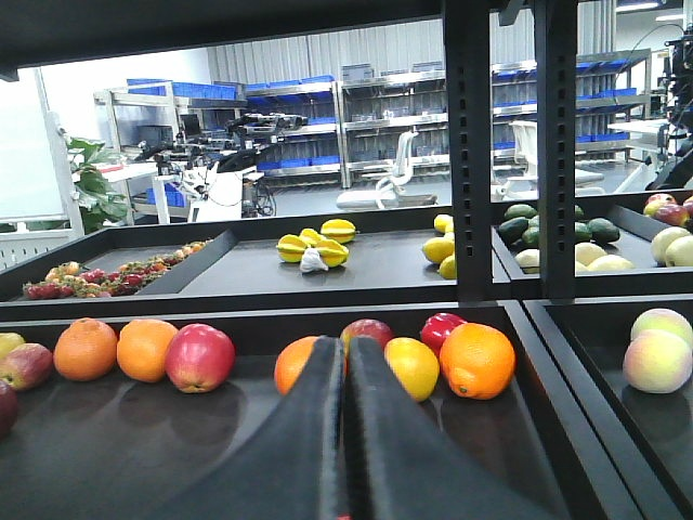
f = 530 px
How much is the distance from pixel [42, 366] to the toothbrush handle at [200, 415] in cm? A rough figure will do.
I'd need a view that shows the toothbrush handle, and this one doesn't.

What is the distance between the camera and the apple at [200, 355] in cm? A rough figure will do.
73 centimetres

